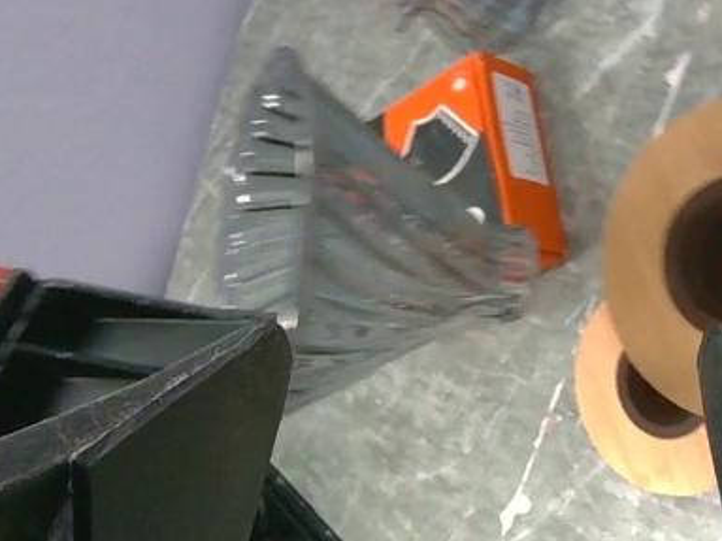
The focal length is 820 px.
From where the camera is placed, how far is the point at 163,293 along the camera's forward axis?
3.122 ft

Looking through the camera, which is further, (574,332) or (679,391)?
(574,332)

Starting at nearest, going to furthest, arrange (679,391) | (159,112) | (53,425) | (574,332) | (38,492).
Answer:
(38,492)
(53,425)
(679,391)
(574,332)
(159,112)

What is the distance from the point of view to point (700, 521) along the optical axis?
0.43m

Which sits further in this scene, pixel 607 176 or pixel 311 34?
pixel 311 34

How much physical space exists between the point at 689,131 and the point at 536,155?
217 millimetres

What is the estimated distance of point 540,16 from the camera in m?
0.54

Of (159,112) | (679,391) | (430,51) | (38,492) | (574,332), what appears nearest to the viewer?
(38,492)

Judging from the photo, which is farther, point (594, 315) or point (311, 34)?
point (311, 34)

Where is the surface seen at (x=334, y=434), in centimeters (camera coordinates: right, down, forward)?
(-1.8, 13.2, 68.6)

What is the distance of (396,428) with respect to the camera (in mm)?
627

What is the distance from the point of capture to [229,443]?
12.7cm

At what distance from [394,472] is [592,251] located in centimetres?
23.9

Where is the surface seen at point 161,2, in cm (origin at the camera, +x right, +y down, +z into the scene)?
(-18.4, -25.5, 81.5)

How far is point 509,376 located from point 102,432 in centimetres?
46.5

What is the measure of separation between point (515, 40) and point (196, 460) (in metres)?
0.48

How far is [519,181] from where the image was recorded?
0.49 metres

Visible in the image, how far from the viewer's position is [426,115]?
1.762 feet

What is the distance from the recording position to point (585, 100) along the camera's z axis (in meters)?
0.51

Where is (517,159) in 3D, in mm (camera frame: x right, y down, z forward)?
(97, -69, 498)

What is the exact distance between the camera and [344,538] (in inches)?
26.40

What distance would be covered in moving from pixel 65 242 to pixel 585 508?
589mm
